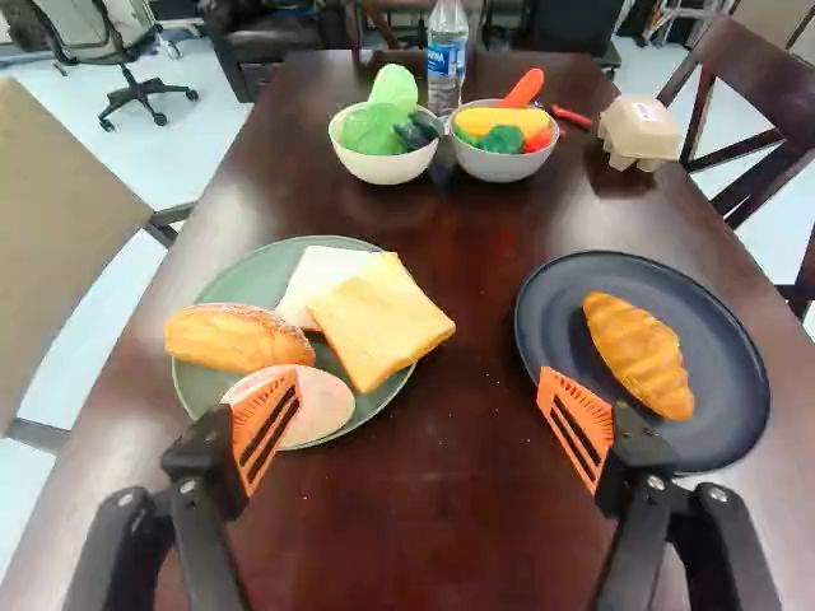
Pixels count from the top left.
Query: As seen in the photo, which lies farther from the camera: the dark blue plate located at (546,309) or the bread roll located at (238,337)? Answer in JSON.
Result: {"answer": "dark blue plate"}
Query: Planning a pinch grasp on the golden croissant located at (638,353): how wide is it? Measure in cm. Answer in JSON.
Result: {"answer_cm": 7.1}
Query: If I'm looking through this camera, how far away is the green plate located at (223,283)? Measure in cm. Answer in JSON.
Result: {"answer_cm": 35.2}
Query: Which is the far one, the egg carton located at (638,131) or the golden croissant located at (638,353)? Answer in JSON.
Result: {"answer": "egg carton"}
